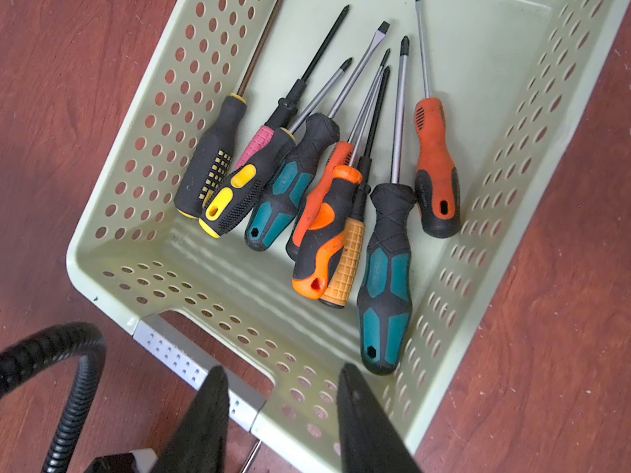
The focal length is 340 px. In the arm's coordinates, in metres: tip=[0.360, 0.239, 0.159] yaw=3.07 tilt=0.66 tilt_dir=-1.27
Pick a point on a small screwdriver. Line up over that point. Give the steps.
Small screwdriver: at (383, 292)
Where the gripper would land: (345, 309)
Gap right in the picture ≈ 0.024 m
Gap up in the picture ≈ 0.013 m
Picture right, in the arm's axes = (cos(yaw), sin(yaw)) = (cos(3.07), sin(3.07)) = (-0.997, 0.072)
Picture up, in the arm's axes = (-sin(yaw), cos(yaw)) = (-0.072, -0.997)
Move = gap right × picture right + gap up × picture up = 0.024 × (-0.997, 0.072) + 0.013 × (-0.072, -0.997) = (-0.025, -0.011) m
Target = tip + move = (0.360, 0.239) + (-0.025, -0.011) = (0.335, 0.228) m
Distance to move = √((-0.025)² + (-0.011)²) = 0.027 m
Already lined up (within 0.02 m)? 0.027 ≥ 0.02, so no
